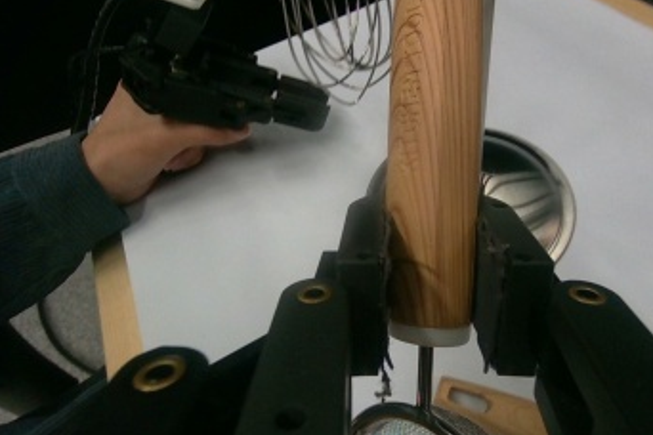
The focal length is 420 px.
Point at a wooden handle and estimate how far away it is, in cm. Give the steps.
Pixel: (438, 58)
Edges: (389, 161), (480, 166)
Size in pixels = √((480 - 389)² + (166 - 161)²) = 91 px
Real size ≈ 2.2 cm
Distance from the camera = focal length · real size / size in pixels = 420 · 2.2 / 91 = 10.2 cm
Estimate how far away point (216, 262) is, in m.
0.301
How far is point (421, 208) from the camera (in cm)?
9.4
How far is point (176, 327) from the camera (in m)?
0.276
